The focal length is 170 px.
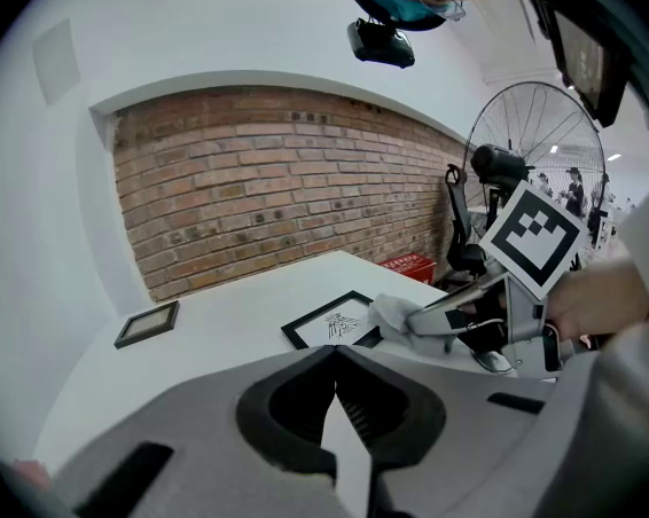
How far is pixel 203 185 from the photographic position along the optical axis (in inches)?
20.84

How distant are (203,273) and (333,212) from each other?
0.61 m

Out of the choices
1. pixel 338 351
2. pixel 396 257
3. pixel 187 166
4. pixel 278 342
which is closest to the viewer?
pixel 338 351

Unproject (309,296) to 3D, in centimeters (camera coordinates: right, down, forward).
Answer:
(-3.2, 7.6, 34.8)

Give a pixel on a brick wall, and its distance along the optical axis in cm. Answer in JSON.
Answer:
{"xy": [276, 188], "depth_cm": 66.1}

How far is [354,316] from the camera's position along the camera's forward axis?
258 mm

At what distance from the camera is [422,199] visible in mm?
1122

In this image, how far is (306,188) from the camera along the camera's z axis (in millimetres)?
719

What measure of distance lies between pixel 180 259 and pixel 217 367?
0.54m

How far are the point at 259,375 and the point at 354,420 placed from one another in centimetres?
6.4

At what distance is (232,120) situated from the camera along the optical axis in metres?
0.51

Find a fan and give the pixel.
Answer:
(539, 142)

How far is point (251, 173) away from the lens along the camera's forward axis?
0.60 meters

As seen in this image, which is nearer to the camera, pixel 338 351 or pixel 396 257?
pixel 338 351

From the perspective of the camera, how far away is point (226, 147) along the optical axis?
53.2 centimetres

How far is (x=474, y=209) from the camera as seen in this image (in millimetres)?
1494

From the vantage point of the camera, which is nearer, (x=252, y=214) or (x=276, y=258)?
(x=252, y=214)

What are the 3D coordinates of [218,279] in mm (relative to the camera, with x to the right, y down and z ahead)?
(-420, 78, 626)

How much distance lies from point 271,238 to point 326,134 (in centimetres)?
53.7
